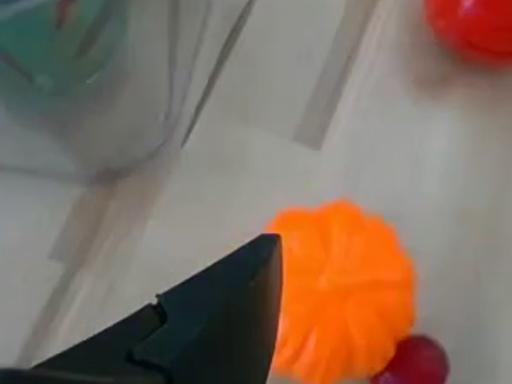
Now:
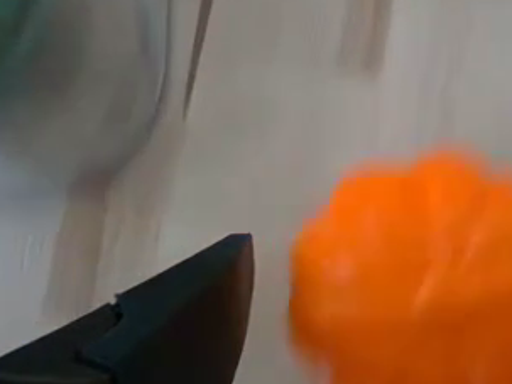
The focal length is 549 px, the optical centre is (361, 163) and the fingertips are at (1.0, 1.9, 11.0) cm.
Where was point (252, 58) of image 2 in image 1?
[237, 122]
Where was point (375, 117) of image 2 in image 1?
[310, 179]
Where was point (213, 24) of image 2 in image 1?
[214, 95]
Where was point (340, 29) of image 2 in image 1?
[299, 117]
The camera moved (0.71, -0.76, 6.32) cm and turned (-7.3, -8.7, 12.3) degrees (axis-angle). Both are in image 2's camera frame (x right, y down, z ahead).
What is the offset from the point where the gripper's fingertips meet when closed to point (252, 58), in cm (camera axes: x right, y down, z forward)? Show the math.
Match in image 1: (237, 122)
Lens distortion: small
With the camera's turn undone = (237, 122) rotated by (7.3, 8.7, -12.3) degrees = (307, 71)
Parallax in x = 307 − 252 = 55 px
Pixels from centre = 307 − 361 = -54 px
Depth = (focal length × move right − pixels from centre × move ahead) ÷ parallax = (549 × 0.71 − (-54) × 6.32) ÷ 55 = (389.79 − (-341.28)) ÷ 55 = 731.07 ÷ 55 = 13.3 cm
Right of the camera = (x − centre x) × depth ÷ focal length = (252 − 361) × 13.3 ÷ 549 = -2.6 cm
Down from the camera = (y − centre y) × depth ÷ focal length = (58 − 163) × 13.3 ÷ 549 = -2.5 cm
Offset = (right, down, depth) − fingertips = (-2.6, -2.5, 13.3) − (1.0, 1.9, 11.0) = (-3.6, -4.4, 2.3) cm
Would the fingertips close on that exact spot? no
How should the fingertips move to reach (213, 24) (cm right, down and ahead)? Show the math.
Match in image 1: (214, 95)
Lens distortion: small
With the camera's turn undone = (214, 95) rotated by (7.3, 8.7, -12.3) degrees = (280, 50)
Parallax in x = 280 − 213 = 67 px
Pixels from centre = 280 − 361 = -81 px
Depth = (focal length × move right − pixels from centre × move ahead) ÷ parallax = (549 × 0.71 − (-81) × 6.32) ÷ 67 = (389.79 − (-511.92)) ÷ 67 = 901.71 ÷ 67 = 13.5 cm
Right of the camera = (x − centre x) × depth ÷ focal length = (213 − 361) × 13.5 ÷ 549 = -3.6 cm
Down from the camera = (y − centre y) × depth ÷ focal length = (24 − 163) × 13.5 ÷ 549 = -3.4 cm
Offset = (right, down, depth) − fingertips = (-3.6, -3.4, 13.5) − (1.0, 1.9, 11.0) = (-4.6, -5.3, 2.5) cm
Would the fingertips close on that exact spot? no
